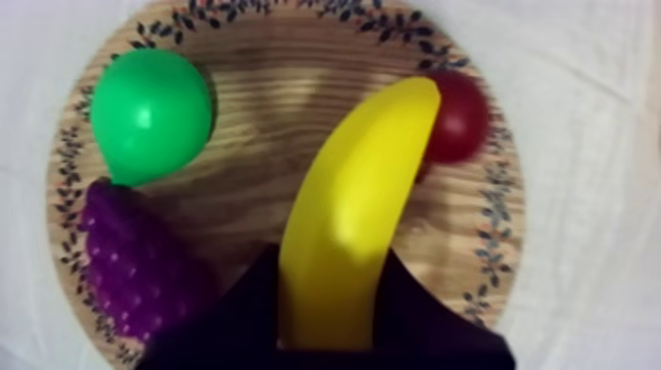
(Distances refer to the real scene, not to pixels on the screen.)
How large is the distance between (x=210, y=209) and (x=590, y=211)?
0.252 metres

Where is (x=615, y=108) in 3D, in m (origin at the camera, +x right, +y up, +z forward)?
(0.196, 0.055, 0.220)

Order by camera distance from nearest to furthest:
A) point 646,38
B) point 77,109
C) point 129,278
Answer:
point 129,278
point 77,109
point 646,38

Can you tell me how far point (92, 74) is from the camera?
0.621 ft

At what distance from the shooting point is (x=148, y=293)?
0.171 meters

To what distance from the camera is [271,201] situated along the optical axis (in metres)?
0.213

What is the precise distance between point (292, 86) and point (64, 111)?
0.486ft

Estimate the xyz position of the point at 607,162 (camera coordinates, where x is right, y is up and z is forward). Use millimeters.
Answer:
(189, 16, 225)

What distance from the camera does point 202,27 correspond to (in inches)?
7.51

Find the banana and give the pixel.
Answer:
(359, 212)

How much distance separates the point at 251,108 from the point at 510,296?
0.203 m

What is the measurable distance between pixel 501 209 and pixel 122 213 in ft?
0.703

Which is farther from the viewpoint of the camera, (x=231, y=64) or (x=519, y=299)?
(x=519, y=299)

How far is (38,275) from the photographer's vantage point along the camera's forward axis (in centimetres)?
21.4

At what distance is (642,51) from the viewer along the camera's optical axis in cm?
21.5

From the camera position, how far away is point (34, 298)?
8.50 inches

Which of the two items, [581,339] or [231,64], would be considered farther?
[581,339]

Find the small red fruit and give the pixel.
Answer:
(456, 119)

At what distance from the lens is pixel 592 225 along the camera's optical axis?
9.08 inches
